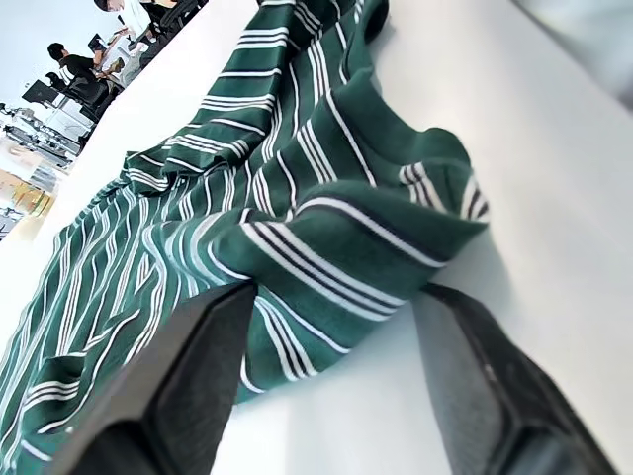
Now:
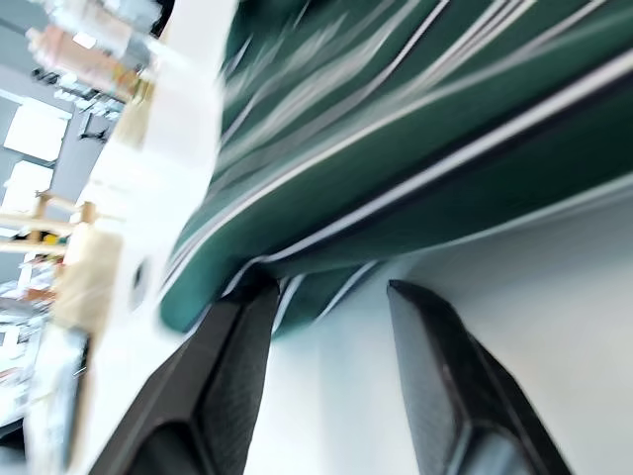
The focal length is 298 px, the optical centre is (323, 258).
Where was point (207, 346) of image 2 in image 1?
on the gripper
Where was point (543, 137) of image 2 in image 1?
moved
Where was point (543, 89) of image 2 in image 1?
moved
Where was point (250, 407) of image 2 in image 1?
on the gripper
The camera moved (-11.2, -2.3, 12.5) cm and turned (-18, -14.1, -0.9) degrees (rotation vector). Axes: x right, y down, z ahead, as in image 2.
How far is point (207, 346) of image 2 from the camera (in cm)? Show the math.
Same point in image 1: it moves with the camera, so can't triangulate
Depth by eye ~ 6.2 cm
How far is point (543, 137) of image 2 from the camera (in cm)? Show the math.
Same point in image 1: it moved, so can't triangulate
Depth by eye ~ 6.1 cm
